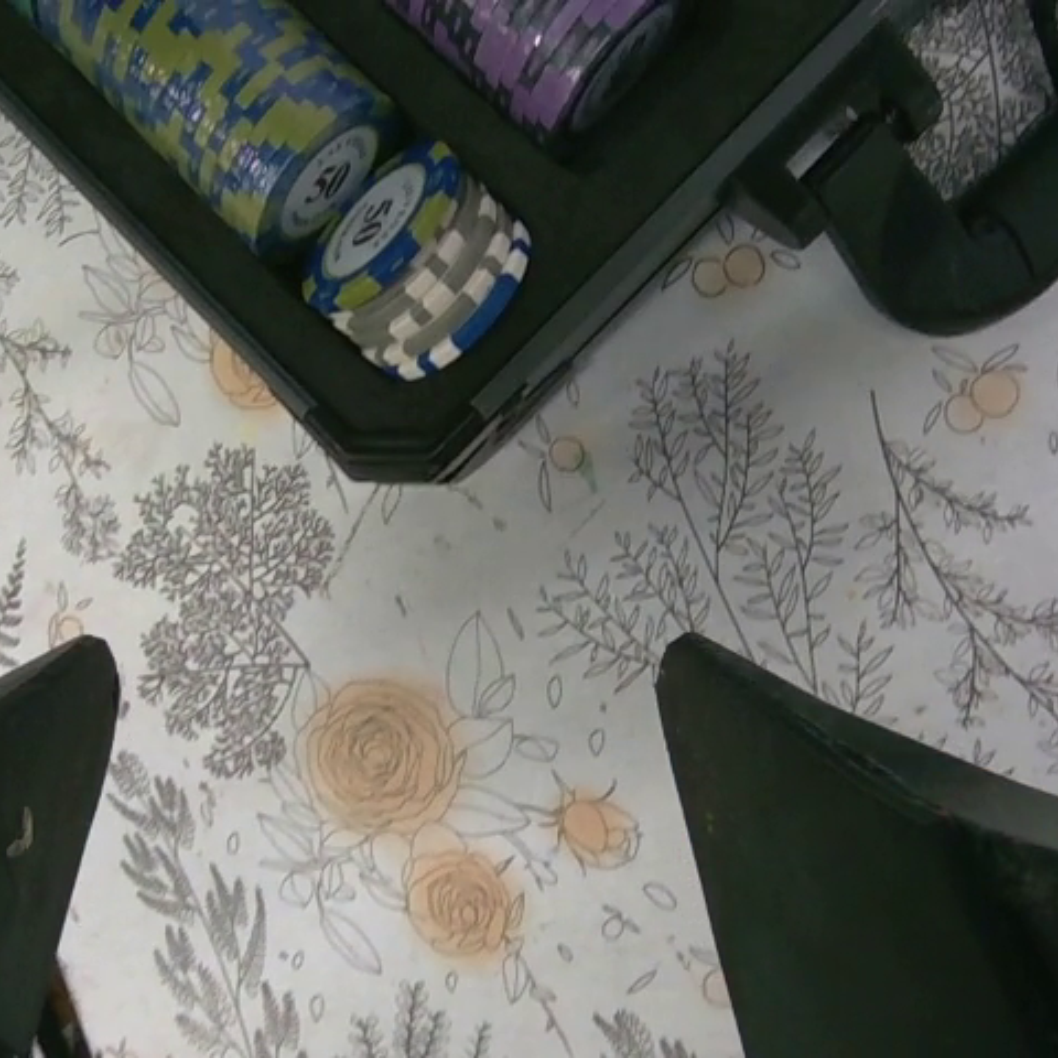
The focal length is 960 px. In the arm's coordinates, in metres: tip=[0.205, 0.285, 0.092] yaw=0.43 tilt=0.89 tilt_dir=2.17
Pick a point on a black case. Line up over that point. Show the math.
Black case: at (774, 65)
Where the gripper would land: (465, 611)
Error right in the image ≈ 0.064 m
Error up in the image ≈ 0.101 m
Image right, in the arm's axes = (cos(yaw), sin(yaw)) = (cos(0.43), sin(0.43)) = (0.909, 0.417)
Image up, in the arm's axes = (-sin(yaw), cos(yaw)) = (-0.417, 0.909)
Move = error right * image right + error up * image up = 0.064 * (0.909, 0.417) + 0.101 * (-0.417, 0.909) = (0.016, 0.118) m
Goal = tip + move = (0.205, 0.285) + (0.016, 0.118) = (0.221, 0.403) m
Distance to move = sqrt(0.016^2 + 0.118^2) = 0.119 m
Lined up to begin with (within 0.02 m)? 0.119 >= 0.02, so no
